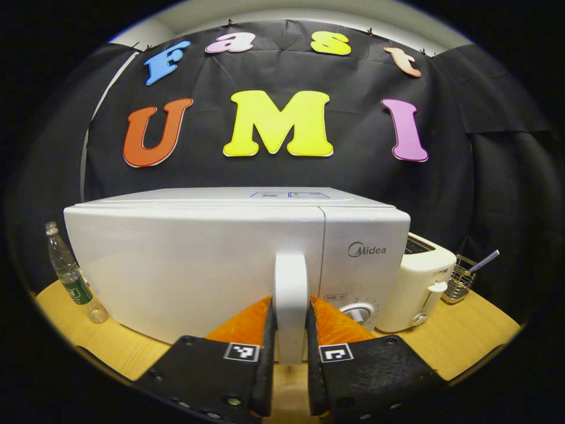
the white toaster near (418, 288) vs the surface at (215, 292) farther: The white toaster near (418, 288)
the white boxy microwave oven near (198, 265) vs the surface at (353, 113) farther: The surface at (353, 113)
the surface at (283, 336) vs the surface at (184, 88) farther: The surface at (184, 88)
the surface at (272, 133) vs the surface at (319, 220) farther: The surface at (272, 133)
